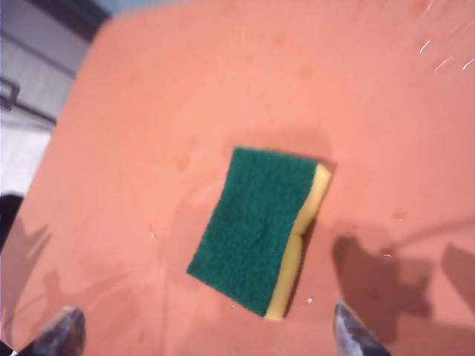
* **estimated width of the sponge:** 2.7 inches.
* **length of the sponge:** 3.9 inches.
